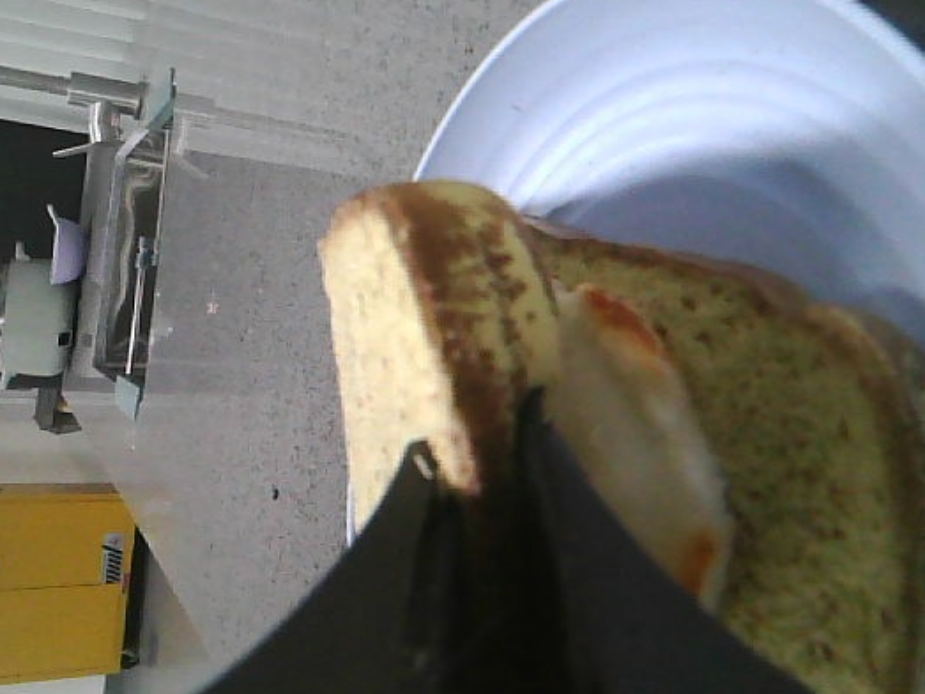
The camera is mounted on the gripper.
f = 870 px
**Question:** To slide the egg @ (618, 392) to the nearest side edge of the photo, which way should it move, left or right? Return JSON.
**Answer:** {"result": "right"}

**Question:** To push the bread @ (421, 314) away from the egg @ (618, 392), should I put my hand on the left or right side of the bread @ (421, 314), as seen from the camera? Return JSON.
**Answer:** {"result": "right"}

